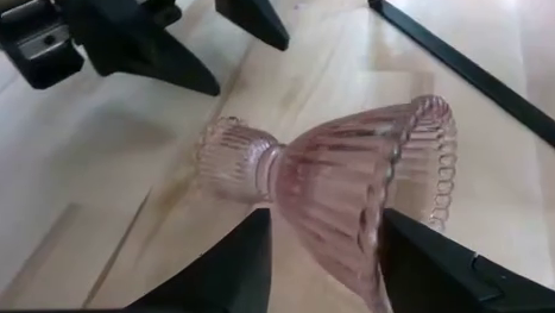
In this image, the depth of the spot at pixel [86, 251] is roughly 7.6 inches.
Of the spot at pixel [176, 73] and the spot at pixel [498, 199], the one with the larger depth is the spot at pixel [176, 73].
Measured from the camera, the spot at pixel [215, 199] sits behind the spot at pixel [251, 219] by 4.1 inches.
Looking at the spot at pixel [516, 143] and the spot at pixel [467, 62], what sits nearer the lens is the spot at pixel [516, 143].
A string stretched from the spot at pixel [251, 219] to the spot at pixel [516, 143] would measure 6.2 inches.
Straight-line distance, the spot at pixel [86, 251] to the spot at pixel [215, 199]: 2.7 inches.
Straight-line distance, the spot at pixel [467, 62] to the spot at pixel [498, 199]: 4.1 inches.
